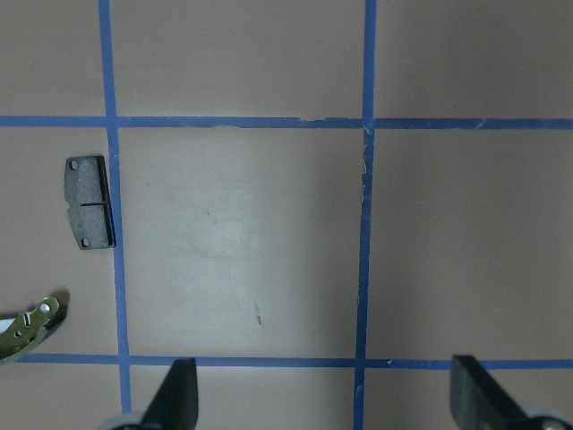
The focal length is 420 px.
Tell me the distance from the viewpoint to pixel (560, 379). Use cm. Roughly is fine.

42

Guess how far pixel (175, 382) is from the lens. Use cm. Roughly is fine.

13

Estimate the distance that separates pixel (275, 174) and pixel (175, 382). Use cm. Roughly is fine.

28

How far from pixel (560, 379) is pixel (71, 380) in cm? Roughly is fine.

50

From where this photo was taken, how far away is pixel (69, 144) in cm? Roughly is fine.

39

